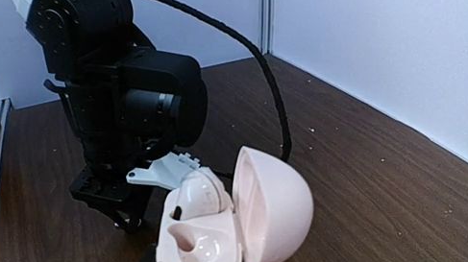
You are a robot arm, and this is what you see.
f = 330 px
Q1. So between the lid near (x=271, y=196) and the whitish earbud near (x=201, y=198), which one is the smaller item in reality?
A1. whitish earbud

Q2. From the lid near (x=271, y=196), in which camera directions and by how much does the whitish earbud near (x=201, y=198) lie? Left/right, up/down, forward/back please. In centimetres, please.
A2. 1.5 left / 0.6 down / 1.6 forward

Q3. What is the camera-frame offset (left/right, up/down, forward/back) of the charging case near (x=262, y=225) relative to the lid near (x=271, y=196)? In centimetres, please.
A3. 0.2 left / 0.6 down / 0.3 back

